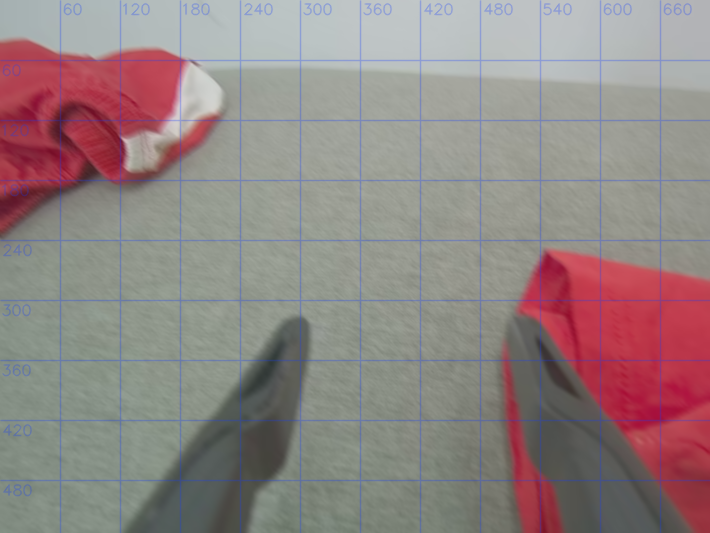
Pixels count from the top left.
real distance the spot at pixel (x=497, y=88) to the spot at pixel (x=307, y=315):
25.9 cm
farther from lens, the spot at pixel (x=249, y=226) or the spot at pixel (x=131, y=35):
The spot at pixel (x=131, y=35)
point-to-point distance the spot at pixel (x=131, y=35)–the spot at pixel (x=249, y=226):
50.0 cm
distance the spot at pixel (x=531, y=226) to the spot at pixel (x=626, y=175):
7.4 cm
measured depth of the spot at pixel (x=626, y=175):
25.5 cm
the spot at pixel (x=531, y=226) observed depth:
22.7 cm
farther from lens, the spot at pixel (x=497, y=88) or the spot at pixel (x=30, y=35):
The spot at pixel (x=30, y=35)
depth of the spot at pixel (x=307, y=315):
20.3 cm
